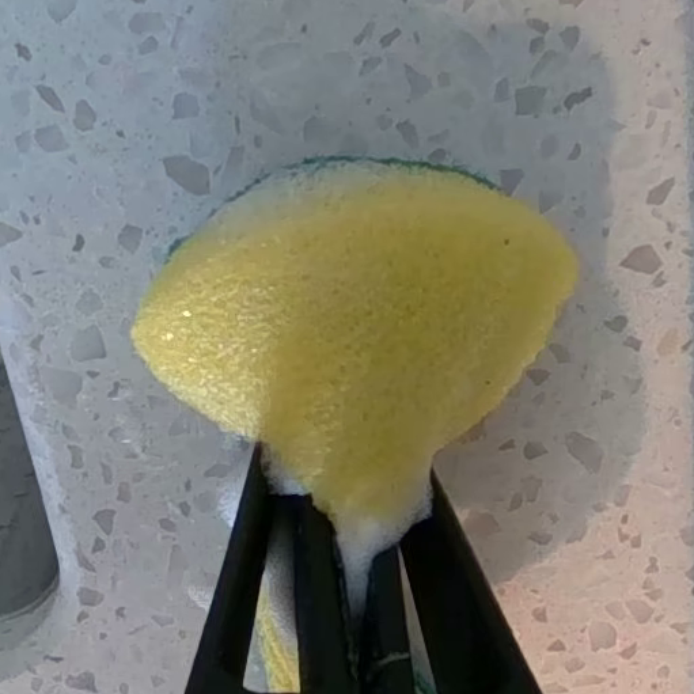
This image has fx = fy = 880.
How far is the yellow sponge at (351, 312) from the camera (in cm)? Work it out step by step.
True size ≈ 3.9 cm
Opposite edges: (252, 440), (462, 173)
Apparent size = sqrt((462 - 252)^2 + (440 - 173)^2) = 340 px
Depth = focal length * true size / apparent size = 880 * 3.9 / 340 = 10.1 cm
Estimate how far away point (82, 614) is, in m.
0.136
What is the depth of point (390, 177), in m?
0.099
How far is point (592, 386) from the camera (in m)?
0.127
